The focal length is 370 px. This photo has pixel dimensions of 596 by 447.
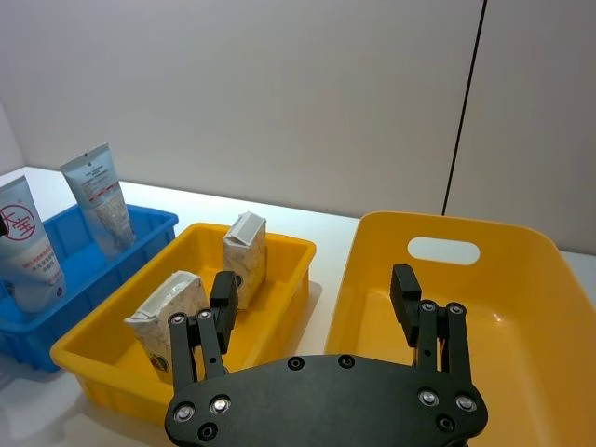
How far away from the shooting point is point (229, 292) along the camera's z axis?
16.7cm

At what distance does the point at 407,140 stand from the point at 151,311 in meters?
0.433

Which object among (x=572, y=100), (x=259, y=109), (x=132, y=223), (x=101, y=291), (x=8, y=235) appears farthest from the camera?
(x=259, y=109)

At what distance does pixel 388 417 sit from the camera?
0.103 metres

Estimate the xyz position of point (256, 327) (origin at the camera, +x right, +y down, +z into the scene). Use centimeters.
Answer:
(-5.1, 12.4, 43.5)

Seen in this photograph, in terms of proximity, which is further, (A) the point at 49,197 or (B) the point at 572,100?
(A) the point at 49,197

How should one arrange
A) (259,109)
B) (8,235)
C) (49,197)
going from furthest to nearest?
(49,197)
(259,109)
(8,235)

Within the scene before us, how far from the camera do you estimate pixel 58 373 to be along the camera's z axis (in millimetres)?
380

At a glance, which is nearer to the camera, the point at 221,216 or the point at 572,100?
the point at 572,100

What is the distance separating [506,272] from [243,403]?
0.409m

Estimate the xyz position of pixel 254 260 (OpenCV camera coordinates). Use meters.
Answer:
(-0.052, 0.043, 0.429)

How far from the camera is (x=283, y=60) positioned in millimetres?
549

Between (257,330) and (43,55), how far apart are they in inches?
25.77

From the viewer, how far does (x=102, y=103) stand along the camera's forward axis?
2.269 ft

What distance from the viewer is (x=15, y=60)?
0.697 meters

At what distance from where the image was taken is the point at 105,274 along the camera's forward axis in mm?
415

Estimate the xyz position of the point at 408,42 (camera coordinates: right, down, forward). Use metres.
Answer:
(0.145, -0.242, 0.485)

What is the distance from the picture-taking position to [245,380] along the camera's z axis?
0.381ft

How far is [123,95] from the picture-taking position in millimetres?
667

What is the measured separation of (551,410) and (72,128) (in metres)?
0.893

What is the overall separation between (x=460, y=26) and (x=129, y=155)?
630 mm

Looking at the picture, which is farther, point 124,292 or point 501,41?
point 501,41

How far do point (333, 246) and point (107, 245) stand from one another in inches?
12.87
